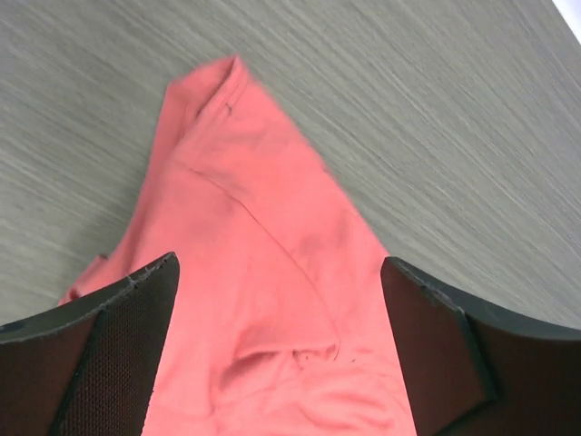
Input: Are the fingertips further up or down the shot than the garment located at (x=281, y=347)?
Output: Up
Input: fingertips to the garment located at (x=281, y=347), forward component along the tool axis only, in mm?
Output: Roughly 22 millimeters
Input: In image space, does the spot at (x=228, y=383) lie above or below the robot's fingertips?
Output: Below
